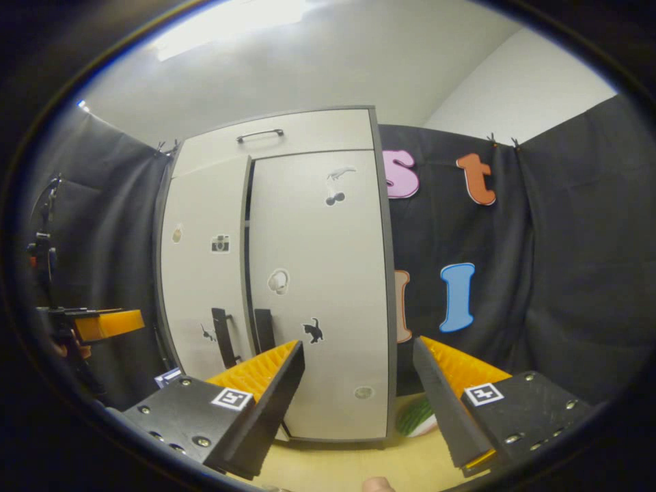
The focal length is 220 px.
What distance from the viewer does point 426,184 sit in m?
0.741

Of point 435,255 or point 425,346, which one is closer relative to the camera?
point 425,346

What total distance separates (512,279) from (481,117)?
1169 mm

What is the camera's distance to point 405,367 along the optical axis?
2.375ft

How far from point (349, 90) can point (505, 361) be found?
7.421ft

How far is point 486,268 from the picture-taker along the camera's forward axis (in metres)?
0.695

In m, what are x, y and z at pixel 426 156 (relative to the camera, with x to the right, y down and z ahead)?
(0.387, -0.418, 0.756)

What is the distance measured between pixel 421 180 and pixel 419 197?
8.0 cm

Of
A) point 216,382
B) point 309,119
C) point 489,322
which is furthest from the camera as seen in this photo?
point 489,322

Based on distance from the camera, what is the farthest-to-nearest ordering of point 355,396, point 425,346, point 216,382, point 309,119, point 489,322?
point 489,322 → point 309,119 → point 355,396 → point 425,346 → point 216,382

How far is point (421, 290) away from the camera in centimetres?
72.8

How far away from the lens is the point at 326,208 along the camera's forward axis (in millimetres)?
397

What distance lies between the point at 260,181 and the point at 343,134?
20.9 centimetres

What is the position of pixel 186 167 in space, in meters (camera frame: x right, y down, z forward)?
(-0.354, -0.215, 0.424)

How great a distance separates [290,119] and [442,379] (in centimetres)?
57.1

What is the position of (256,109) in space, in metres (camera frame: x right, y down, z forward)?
(-0.649, -1.299, 1.450)

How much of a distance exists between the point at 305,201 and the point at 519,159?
42.79 inches

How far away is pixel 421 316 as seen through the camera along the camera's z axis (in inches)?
28.55

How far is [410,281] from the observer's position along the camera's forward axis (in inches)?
28.82

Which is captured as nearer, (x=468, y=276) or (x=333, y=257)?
(x=333, y=257)

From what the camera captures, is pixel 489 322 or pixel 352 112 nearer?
pixel 352 112

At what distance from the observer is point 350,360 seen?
361 mm

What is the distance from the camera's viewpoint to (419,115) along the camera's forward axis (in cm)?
153.5
